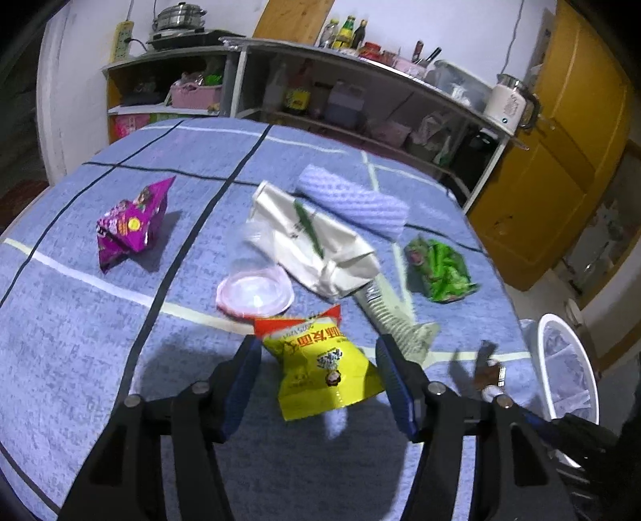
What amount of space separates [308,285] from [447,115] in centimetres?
107.6

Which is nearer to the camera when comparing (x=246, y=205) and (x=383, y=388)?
(x=383, y=388)

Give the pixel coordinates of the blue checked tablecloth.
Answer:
[80,321]

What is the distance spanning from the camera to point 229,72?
0.599 m

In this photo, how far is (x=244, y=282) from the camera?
0.506 ft

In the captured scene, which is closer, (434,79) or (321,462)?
(321,462)

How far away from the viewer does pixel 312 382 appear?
0.098 m

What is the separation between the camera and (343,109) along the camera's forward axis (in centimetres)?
91.2

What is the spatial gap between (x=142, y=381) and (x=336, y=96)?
3.799 ft

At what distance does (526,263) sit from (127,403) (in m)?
1.703

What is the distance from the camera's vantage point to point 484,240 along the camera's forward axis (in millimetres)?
1079

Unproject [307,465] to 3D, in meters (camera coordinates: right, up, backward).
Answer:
(-0.004, -0.091, -0.093)

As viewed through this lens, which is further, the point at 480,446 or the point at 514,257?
the point at 514,257

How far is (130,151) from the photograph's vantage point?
0.236 metres

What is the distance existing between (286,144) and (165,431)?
14.47 inches

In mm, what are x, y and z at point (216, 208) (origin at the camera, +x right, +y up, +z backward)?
(-88, 58, -196)

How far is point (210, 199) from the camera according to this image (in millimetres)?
202

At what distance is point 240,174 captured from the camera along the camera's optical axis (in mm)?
243
